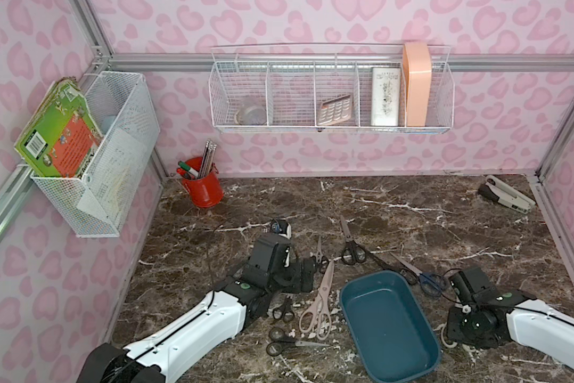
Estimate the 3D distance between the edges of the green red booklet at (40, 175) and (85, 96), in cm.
18.3
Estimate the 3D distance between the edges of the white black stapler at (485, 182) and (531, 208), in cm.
14.3
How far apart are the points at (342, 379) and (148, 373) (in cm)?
50.2
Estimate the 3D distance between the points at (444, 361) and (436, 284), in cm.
18.7
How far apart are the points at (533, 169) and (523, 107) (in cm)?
24.4
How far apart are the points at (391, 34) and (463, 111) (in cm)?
31.1
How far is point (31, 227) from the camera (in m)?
0.754
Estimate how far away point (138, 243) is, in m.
1.141
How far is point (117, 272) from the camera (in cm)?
104.3
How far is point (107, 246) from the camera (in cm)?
100.4
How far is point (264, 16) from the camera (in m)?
0.916
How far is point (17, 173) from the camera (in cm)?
69.3
